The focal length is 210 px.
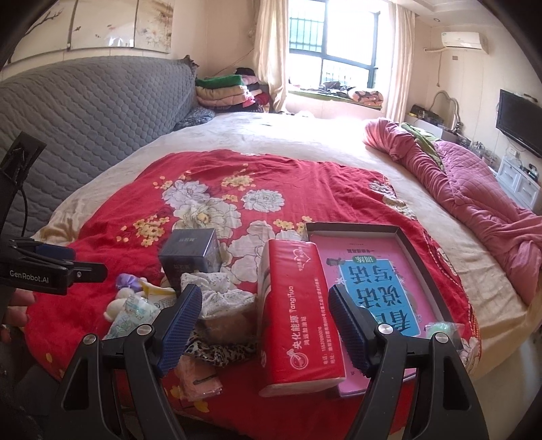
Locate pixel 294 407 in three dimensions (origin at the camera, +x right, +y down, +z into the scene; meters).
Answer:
(0.031, 0.203, 0.177)

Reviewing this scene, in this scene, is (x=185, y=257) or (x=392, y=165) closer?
(x=185, y=257)

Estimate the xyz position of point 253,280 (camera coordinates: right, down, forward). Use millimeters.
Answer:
(-21, 74, 313)

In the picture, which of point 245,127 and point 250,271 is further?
point 245,127

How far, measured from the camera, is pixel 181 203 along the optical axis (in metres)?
0.49

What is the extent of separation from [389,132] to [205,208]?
99.0cm

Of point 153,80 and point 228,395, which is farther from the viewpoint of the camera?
point 153,80

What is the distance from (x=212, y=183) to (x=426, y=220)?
2.103 ft

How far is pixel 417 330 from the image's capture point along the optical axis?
0.24 m

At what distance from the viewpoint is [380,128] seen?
91.4 cm

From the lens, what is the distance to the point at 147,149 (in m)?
0.82

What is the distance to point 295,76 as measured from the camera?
2.70 metres

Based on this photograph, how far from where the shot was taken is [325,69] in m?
2.62

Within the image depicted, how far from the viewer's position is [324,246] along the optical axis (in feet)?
1.23

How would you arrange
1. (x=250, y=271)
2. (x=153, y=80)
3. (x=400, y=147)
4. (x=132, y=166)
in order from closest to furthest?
(x=250, y=271)
(x=132, y=166)
(x=400, y=147)
(x=153, y=80)

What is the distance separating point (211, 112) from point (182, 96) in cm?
30.3

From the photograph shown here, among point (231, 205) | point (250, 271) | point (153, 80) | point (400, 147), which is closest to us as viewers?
point (250, 271)

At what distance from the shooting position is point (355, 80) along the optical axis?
2.67 metres

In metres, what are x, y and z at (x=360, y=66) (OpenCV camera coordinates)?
(1.598, -2.823, 2.470)

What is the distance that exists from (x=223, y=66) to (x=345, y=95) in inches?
69.77

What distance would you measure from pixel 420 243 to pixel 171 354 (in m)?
0.51

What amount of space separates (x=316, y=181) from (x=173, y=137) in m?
0.81

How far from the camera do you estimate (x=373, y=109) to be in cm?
236.1
